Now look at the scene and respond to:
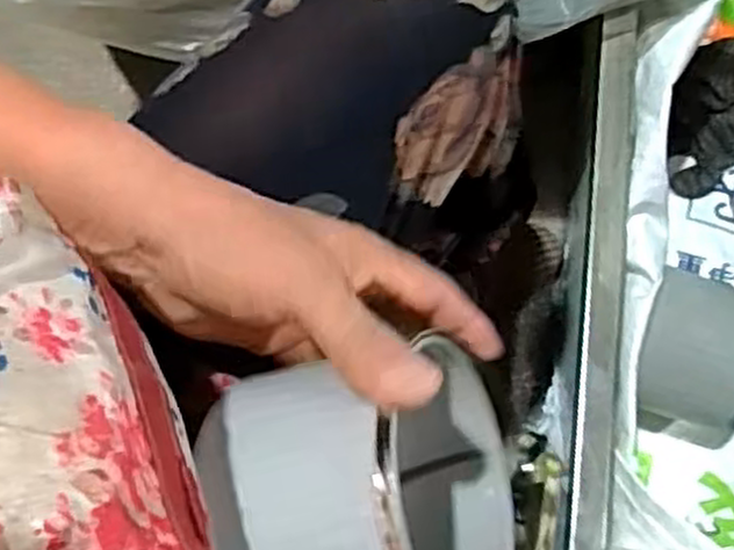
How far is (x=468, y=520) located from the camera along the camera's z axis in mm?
354

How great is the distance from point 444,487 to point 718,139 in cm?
49.5

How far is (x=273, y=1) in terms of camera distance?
0.363m

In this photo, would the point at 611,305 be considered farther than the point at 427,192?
Yes

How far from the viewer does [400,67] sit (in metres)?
0.355

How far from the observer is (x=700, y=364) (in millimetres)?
591

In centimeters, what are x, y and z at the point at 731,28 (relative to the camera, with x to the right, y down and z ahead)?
(30.7, -20.8, 73.0)

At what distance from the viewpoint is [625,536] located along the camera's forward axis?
0.557 m

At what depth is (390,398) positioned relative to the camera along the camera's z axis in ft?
0.884

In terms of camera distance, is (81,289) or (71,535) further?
(81,289)

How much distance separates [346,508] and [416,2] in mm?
199

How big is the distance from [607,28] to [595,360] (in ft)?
0.759

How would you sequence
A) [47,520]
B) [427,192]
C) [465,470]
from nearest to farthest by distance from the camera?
[47,520], [465,470], [427,192]

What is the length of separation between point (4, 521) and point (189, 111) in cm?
22.7

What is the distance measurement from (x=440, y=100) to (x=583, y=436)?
248 millimetres

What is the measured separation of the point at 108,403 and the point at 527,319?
0.591 metres

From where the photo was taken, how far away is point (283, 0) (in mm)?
361

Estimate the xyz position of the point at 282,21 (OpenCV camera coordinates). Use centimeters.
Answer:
(-3.5, -10.5, 36.0)

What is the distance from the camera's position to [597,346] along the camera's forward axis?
530 mm

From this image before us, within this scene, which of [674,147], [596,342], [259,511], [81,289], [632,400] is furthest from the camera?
[674,147]

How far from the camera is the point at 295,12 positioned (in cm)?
35.9

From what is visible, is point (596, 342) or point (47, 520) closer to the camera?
point (47, 520)

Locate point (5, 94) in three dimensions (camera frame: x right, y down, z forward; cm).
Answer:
(-12.3, -6.1, 29.8)
